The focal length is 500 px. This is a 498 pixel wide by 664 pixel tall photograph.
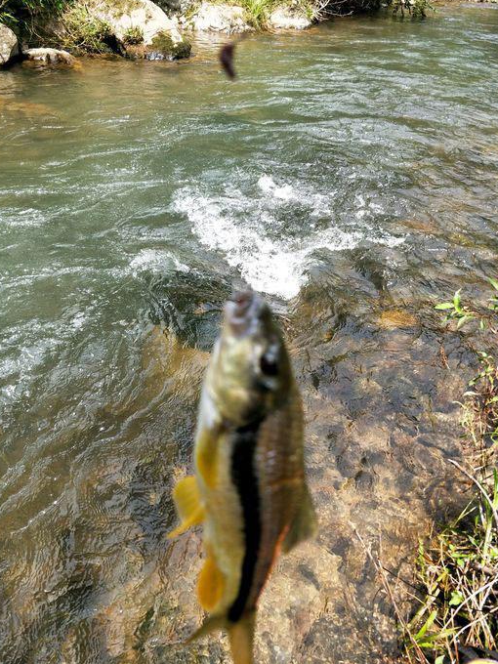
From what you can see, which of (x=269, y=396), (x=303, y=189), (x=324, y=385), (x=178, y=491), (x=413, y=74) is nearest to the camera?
(x=269, y=396)

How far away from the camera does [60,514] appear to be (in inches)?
121

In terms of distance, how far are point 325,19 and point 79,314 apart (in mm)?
18464

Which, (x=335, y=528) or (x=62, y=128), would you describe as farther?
(x=62, y=128)

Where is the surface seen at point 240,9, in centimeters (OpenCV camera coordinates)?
(-26, -1030, 1612)

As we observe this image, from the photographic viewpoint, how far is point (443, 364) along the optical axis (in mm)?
4090

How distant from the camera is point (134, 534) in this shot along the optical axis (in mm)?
2953

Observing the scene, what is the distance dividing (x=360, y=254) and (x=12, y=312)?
3.54 m

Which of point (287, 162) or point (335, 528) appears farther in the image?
point (287, 162)

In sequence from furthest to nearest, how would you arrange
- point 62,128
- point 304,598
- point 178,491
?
point 62,128
point 304,598
point 178,491

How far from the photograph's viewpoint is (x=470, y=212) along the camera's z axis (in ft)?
20.3

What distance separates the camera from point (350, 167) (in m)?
7.37

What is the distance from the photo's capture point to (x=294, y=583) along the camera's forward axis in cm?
272

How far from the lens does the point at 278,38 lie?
15.4 meters

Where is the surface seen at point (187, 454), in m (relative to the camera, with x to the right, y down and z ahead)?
(-0.41, 0.83, 3.37)

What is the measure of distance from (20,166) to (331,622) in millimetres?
7082

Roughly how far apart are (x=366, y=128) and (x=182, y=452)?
290 inches

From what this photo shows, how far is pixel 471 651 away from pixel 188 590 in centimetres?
142

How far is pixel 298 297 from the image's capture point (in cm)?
489

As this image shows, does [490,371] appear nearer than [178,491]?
No

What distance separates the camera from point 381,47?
14208 millimetres

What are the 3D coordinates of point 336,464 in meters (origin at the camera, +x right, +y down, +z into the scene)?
(0.59, 0.89, 3.33)

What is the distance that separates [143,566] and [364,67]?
12.6 m
